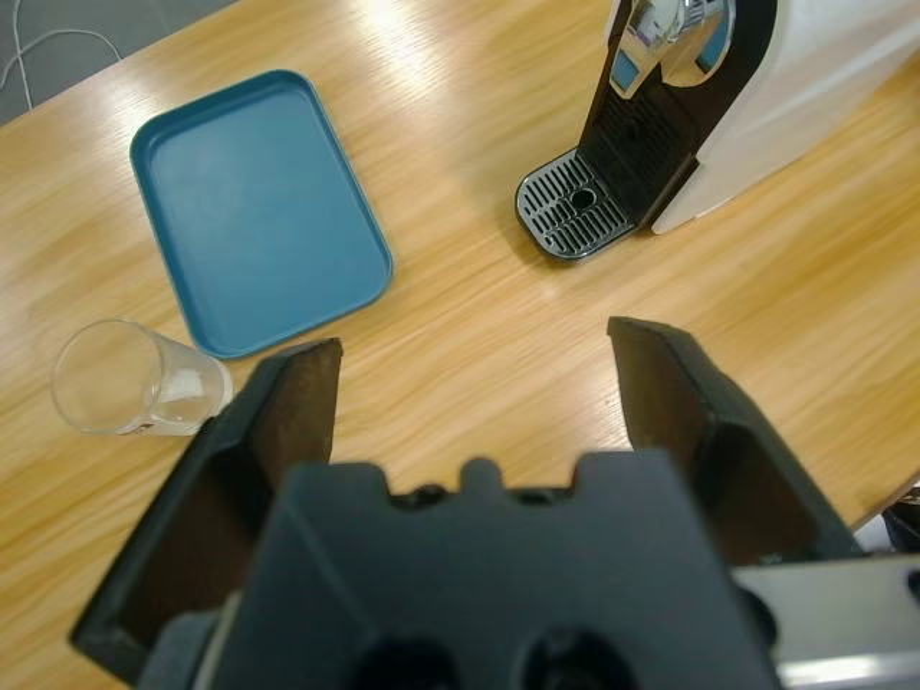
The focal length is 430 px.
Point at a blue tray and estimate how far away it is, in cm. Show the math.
Location: (273, 245)
Edges: (162, 252), (353, 173)
Size in pixels = sqrt((353 - 162)^2 + (252 - 173)^2) = 207 px
Real size: about 17.2 cm
Depth = focal length * real size / size in pixels = 430 * 17.2 / 207 = 35.7 cm
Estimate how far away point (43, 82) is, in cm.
126.5
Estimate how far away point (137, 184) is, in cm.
37.1
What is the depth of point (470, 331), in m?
0.348
